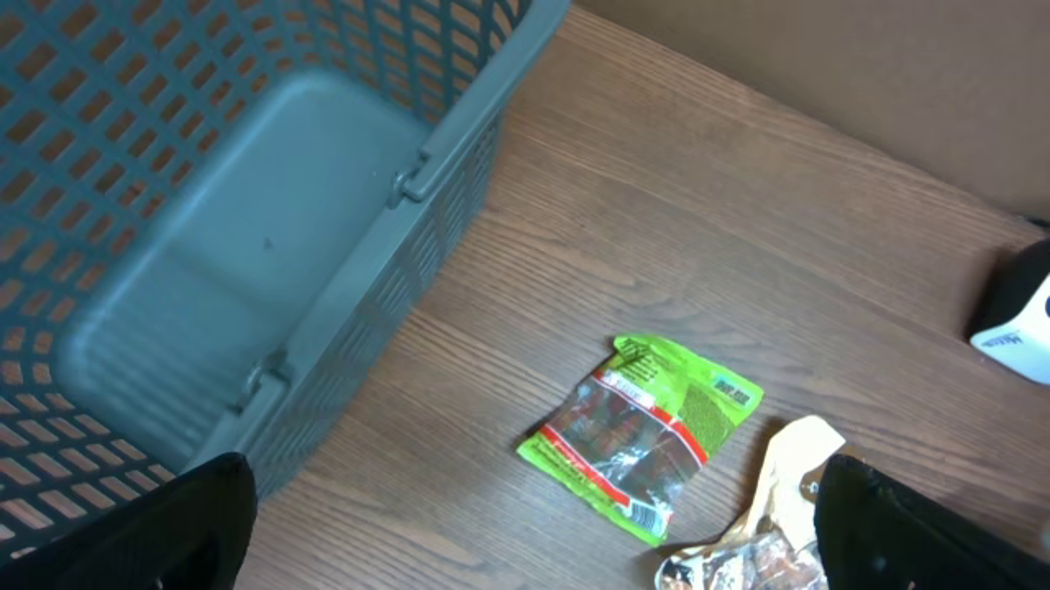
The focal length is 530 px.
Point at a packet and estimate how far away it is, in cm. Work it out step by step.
Position in the image: (650, 415)
Opposite edges: (586, 501), (689, 351)
Apparent size = √((689 − 586)² + (501 − 351)²) = 182 px
Actual size ≈ 15.3 cm
Distance from the camera = focal length × actual size ÷ apparent size = 530 × 15.3 ÷ 182 = 44.6 cm
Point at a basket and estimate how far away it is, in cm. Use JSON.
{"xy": [250, 140], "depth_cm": 50.1}
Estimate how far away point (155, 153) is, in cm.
43.0
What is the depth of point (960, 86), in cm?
47.1
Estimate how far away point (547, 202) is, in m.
0.527
